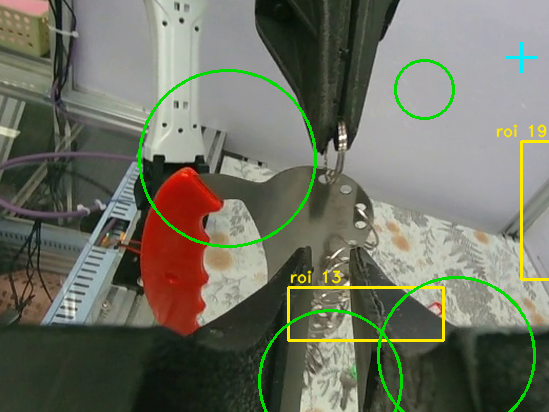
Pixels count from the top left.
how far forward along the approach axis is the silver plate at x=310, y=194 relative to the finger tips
22 mm
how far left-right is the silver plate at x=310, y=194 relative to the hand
8 mm left
